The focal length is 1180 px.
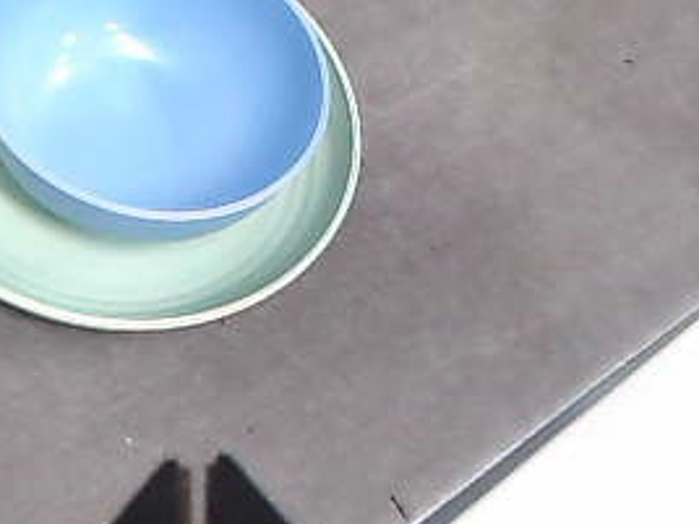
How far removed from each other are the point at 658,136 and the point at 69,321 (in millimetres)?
296

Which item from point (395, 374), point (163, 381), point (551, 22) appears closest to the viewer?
point (163, 381)

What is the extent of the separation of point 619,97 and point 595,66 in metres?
0.020

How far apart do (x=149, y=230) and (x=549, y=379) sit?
0.171 meters

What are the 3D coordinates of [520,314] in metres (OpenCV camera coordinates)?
(0.069, 0.021, 0.498)

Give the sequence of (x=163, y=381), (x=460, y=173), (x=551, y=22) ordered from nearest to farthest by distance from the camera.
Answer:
(x=163, y=381) < (x=460, y=173) < (x=551, y=22)

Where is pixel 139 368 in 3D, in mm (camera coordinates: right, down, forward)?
(-77, 40, 434)

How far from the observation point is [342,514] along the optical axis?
0.432 m

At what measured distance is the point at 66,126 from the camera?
18.36 inches

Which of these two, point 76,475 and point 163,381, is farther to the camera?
point 163,381

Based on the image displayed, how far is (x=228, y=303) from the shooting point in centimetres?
43.7

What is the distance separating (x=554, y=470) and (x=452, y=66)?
191 millimetres

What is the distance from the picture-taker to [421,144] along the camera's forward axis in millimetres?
525

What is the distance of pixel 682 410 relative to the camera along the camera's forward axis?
0.499 meters

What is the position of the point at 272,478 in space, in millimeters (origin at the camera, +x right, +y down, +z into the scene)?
(-28, 78, 430)

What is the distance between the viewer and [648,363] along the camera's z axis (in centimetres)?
50.6

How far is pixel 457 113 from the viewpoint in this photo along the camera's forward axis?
540 millimetres

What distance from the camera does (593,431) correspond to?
48.2 cm

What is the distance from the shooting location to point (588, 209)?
0.535 m

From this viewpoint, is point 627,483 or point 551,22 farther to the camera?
point 551,22

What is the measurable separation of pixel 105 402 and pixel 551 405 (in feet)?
0.577

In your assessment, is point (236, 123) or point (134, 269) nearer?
point (134, 269)

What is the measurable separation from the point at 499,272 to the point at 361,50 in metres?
0.121
